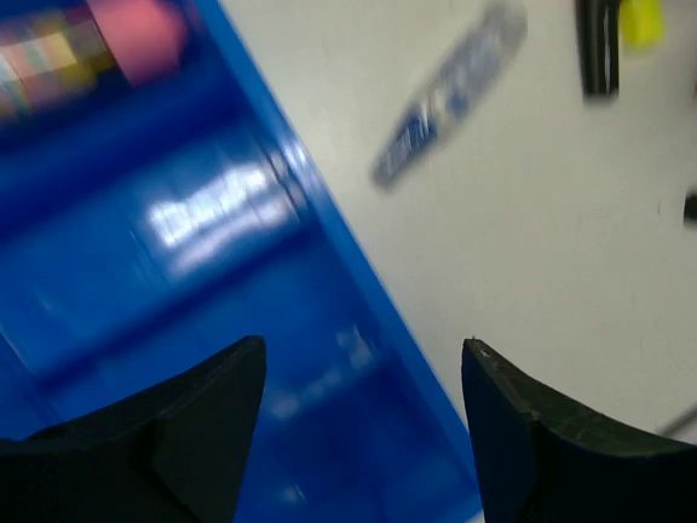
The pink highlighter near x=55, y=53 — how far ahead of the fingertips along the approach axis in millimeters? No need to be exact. 164 mm.
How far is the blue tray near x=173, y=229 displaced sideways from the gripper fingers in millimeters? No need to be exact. 120 mm left.
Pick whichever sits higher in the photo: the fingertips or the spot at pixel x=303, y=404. The fingertips.
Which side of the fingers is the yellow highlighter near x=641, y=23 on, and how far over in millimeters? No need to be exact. 189 mm right.
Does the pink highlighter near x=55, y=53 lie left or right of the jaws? Left.
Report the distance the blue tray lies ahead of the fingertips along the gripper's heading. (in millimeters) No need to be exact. 131 mm.
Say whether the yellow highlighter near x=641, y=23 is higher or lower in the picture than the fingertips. Higher.
